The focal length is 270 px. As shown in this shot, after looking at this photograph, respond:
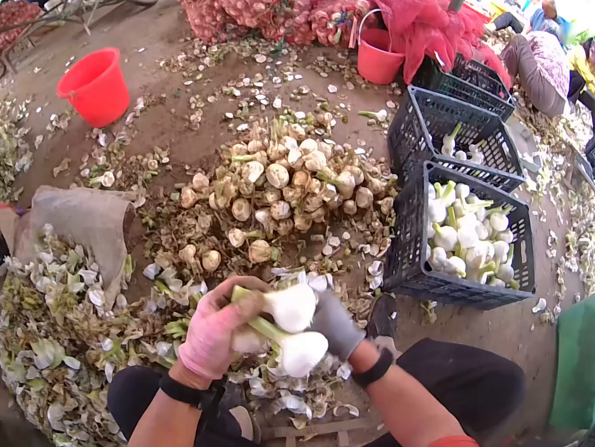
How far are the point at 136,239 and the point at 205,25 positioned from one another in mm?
1076

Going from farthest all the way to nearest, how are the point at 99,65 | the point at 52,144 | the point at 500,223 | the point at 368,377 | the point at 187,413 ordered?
the point at 52,144 → the point at 99,65 → the point at 500,223 → the point at 368,377 → the point at 187,413

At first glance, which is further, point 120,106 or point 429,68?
point 429,68

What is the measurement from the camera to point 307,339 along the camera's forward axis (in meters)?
0.27

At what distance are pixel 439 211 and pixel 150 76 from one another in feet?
4.37

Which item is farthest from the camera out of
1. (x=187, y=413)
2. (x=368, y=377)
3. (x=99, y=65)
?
(x=99, y=65)

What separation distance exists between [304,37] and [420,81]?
0.61 meters

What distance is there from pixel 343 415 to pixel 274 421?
0.18 m

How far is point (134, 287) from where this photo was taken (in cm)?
67.9

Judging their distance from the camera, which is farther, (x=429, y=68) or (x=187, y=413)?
(x=429, y=68)

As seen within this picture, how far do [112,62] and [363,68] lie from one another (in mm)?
1071

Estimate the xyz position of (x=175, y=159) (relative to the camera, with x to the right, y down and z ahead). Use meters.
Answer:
(-0.422, -0.221, 0.862)

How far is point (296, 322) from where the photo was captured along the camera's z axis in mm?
271

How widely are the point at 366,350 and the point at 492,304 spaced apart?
0.66 m

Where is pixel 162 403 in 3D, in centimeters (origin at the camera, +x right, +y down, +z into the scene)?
(-14.4, 20.5, 22.8)

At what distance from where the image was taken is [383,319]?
65.2cm

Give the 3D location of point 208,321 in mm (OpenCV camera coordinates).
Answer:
(-89, 102, 258)

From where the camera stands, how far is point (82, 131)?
0.90 meters

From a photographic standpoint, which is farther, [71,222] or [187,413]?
[71,222]

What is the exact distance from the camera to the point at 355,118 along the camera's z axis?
3.275ft

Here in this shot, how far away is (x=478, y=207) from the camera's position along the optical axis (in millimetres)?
655

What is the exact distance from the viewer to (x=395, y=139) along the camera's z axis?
922mm

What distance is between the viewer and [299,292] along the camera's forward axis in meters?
0.28
